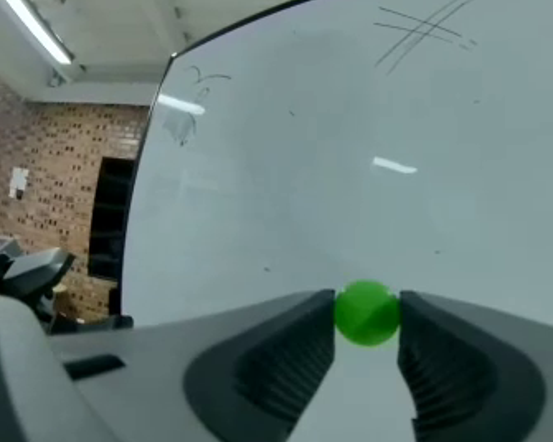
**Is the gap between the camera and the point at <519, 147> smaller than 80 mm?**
no

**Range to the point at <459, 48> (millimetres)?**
195 mm or so.

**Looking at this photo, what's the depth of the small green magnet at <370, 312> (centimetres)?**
About 10.2 cm from the camera.

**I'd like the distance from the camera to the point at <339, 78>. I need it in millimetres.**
Estimated at 291 mm.

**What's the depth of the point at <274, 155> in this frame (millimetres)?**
334 mm.

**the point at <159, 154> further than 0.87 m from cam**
no

